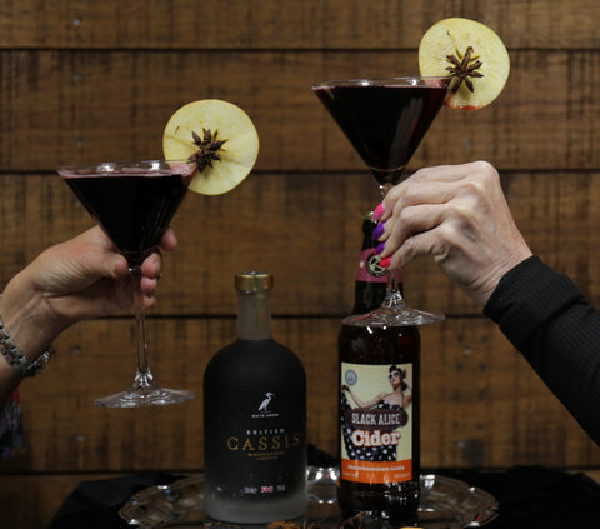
Give an estimate of the overall length of the bottle cap seen at column 253, row 282. (in centimetres)
3.0 centimeters
In the real world, how wide is the apple slice garnish seen at column 213, row 144?
(A) 7.2 centimeters
(B) 12.2 centimeters
A
Quick check: width of the star anise seen at column 464, row 68?
(A) 1.4 centimeters
(B) 2.7 centimeters
B
